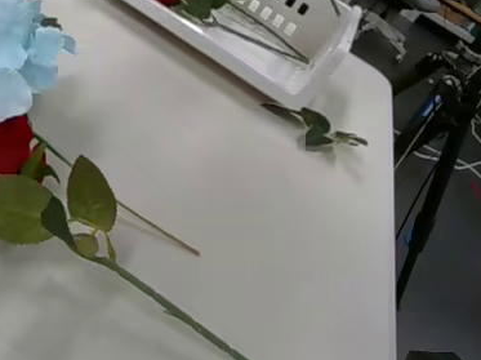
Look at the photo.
To fit around the green leaf at (88, 191), the fingers should spread 31 millimetres.
The depth of the stem at (142, 287) is 352 millimetres.
The z-distance from the camera to the green leaf at (88, 191) is 348 millimetres.
